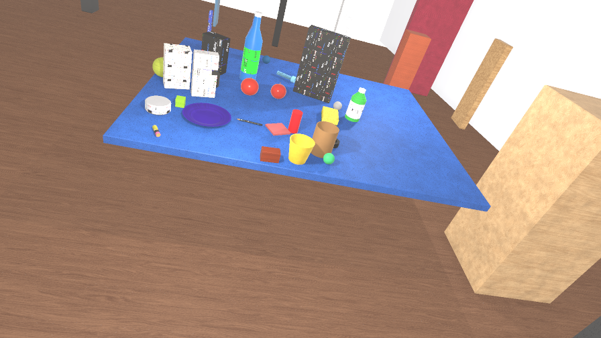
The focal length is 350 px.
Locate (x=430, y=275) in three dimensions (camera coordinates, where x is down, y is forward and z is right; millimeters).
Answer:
(564, 1861, 693)

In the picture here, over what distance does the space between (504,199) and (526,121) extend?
0.396 metres

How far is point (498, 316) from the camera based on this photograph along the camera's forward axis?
1.745 m

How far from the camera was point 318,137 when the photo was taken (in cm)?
120.8

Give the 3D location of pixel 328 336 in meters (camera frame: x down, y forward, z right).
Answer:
(0.687, 1.439, 0.114)

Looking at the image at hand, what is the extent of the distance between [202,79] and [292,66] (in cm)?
70.9

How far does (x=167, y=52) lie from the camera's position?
4.262 ft

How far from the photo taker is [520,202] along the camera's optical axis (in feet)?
5.401

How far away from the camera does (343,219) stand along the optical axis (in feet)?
6.726

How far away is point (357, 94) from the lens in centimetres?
150.5

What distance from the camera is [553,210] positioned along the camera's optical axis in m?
1.494

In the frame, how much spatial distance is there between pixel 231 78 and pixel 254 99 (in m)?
0.204

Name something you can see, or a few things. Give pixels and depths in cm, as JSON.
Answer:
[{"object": "tile", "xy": [278, 129], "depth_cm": 132.4}, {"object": "box", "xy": [320, 63], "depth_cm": 156.3}, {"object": "mug", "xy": [324, 138], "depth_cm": 120.1}]

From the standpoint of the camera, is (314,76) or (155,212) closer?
(314,76)

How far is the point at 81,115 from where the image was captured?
223.5 centimetres

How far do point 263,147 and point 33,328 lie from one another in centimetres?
100.4

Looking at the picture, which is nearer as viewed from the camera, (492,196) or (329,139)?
(329,139)
